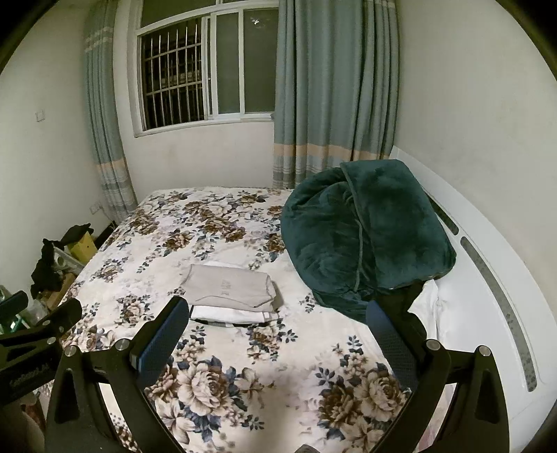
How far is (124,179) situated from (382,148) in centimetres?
229.3

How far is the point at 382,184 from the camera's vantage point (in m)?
0.88

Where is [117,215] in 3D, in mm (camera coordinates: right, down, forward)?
(-1717, -186, 1810)

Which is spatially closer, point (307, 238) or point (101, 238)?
point (307, 238)

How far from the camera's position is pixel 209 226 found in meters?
1.17

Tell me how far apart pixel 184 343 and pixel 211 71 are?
1824mm

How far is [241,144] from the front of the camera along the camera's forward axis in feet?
5.19

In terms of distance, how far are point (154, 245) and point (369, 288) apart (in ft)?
3.55

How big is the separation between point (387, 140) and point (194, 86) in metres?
1.64

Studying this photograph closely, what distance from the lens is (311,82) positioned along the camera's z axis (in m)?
1.20

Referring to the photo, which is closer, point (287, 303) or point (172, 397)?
point (172, 397)

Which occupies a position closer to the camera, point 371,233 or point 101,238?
point 371,233

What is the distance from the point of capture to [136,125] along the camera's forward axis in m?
1.51

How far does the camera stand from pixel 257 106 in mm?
1473

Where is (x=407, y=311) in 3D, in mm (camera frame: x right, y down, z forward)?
(489, 296, 674)

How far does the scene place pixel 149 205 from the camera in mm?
1372

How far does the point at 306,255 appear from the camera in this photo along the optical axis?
880mm

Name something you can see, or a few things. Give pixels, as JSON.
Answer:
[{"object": "white headboard", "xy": [487, 272]}]
